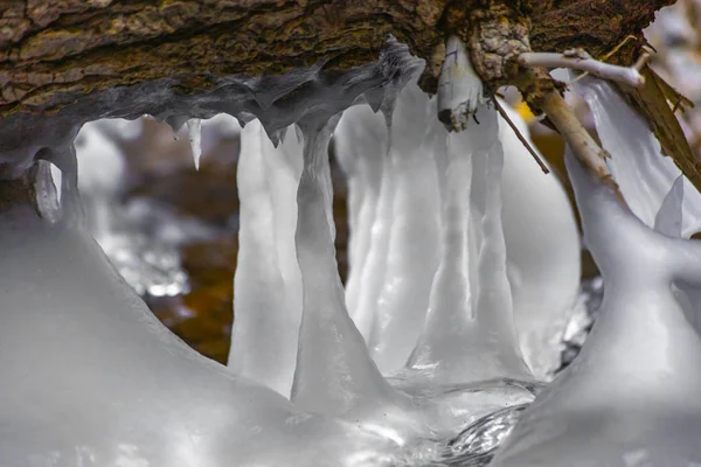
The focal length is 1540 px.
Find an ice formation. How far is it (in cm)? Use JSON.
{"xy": [471, 271], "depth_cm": 134.8}
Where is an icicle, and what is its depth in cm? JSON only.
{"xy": [409, 231], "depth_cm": 143.5}
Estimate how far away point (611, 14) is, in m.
1.146
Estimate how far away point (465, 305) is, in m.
1.330
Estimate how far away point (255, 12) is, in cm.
104.5
